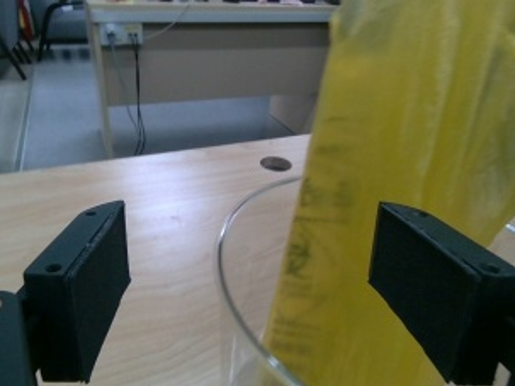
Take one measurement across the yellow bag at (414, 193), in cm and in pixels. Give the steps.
Physical size: about 8.9 cm
Edges: (307, 171), (511, 214)
Apparent size = sqrt((511 - 307)^2 + (214 - 171)^2) = 208 px
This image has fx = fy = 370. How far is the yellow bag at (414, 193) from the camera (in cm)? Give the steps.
Distance = focal length * physical size / apparent size = 370 * 8.9 / 208 = 15.8 cm
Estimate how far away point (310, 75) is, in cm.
191.4
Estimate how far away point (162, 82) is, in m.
1.619
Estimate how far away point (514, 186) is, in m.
0.154
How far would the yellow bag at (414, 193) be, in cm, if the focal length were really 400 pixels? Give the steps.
Distance = focal length * physical size / apparent size = 400 * 8.9 / 208 = 17.1 cm
